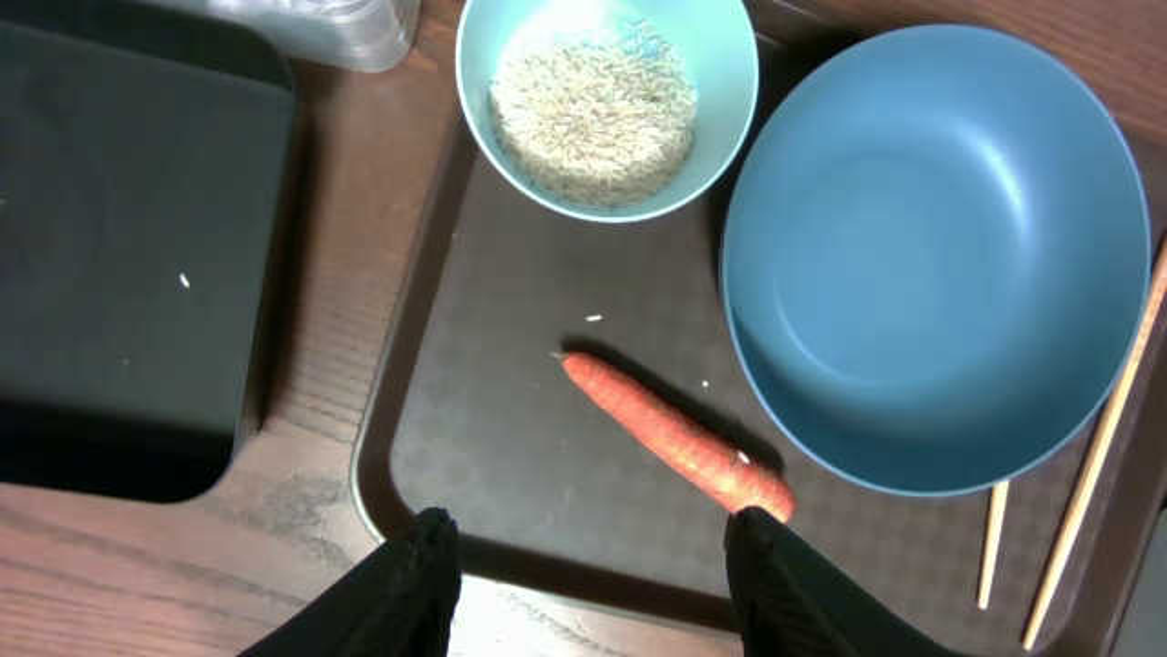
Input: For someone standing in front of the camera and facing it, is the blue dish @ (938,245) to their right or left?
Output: left
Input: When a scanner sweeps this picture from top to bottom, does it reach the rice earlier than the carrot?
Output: yes
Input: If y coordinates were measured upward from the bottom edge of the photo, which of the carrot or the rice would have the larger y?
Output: the rice
